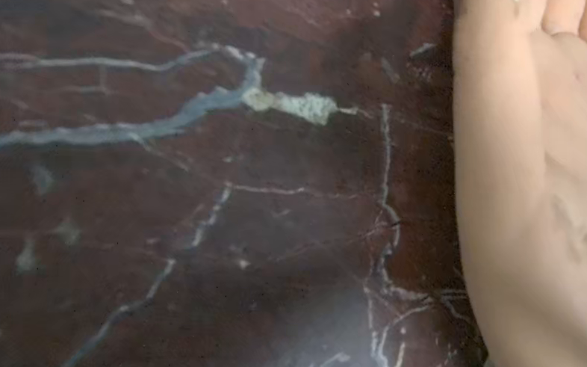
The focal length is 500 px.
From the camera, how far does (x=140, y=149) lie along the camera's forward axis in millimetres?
104

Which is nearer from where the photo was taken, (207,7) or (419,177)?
(207,7)

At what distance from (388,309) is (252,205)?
43 mm

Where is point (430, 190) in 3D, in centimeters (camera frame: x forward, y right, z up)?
(12.8, 3.6, -0.2)

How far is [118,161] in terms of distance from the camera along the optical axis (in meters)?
0.10

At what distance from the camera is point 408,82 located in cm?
12.4

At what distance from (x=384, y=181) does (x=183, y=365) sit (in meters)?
0.06

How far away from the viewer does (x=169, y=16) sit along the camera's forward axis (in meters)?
0.10

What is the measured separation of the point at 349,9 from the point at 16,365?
0.09 m

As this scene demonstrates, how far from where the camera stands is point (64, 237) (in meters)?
0.10

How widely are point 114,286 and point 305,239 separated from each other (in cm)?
3.7

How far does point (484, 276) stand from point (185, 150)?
0.07 meters

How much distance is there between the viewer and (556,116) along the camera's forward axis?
0.331 feet

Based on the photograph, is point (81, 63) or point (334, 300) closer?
point (81, 63)

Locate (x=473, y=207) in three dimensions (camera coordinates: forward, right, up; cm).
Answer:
(10.0, 3.8, -0.5)

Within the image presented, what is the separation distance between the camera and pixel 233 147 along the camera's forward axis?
0.11 metres

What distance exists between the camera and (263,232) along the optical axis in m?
0.11

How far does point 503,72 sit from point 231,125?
5.7 cm

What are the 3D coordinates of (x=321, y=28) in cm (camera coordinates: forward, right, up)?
(11.5, 0.7, 3.3)

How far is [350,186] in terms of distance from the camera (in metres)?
0.12
